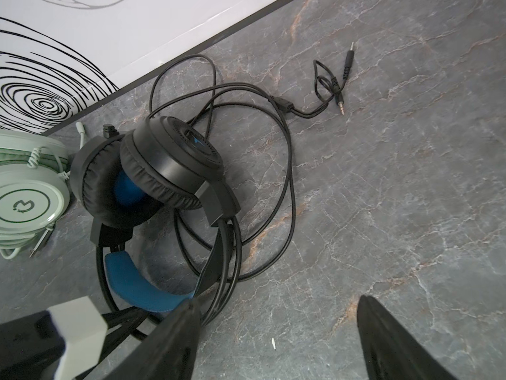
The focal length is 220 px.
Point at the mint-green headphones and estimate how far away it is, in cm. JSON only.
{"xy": [20, 192], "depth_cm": 29.7}
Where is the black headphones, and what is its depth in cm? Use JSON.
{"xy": [144, 169], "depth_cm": 19.2}
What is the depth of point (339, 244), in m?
0.22
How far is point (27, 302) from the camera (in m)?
0.34
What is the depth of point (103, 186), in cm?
21.8
